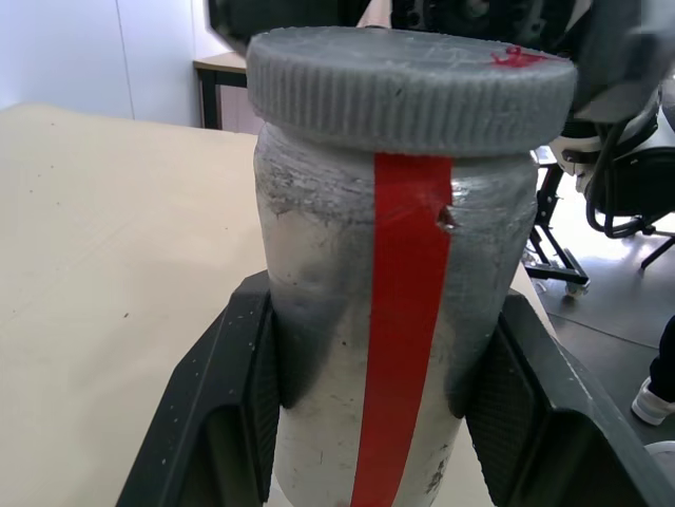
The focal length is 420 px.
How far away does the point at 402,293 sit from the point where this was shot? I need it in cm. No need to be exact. Looks like 6 centimetres.
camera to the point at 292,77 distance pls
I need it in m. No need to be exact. It's 0.05 metres away.
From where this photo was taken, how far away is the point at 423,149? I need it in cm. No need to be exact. That's 5 centimetres.
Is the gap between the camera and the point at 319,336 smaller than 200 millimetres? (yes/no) Yes.
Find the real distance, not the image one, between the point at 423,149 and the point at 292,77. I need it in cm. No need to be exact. Roughly 2 centimetres in a straight line.
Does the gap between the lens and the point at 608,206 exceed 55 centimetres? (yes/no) No.
